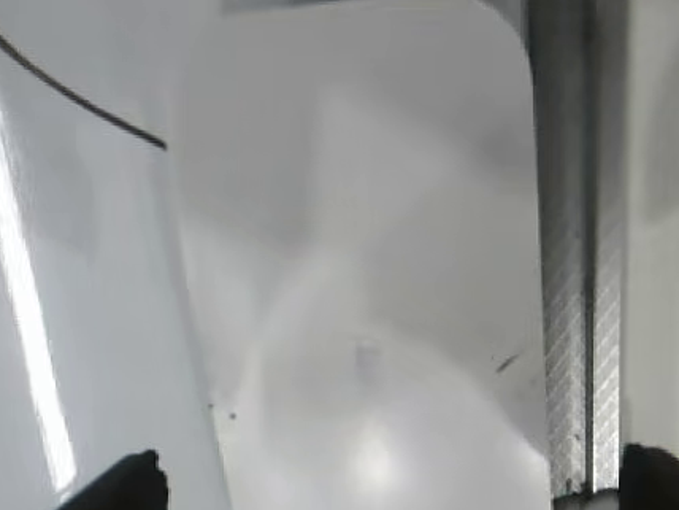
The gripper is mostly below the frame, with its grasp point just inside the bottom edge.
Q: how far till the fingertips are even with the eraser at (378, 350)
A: About 1.8 centimetres along the axis.
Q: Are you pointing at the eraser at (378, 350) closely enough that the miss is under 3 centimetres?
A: yes
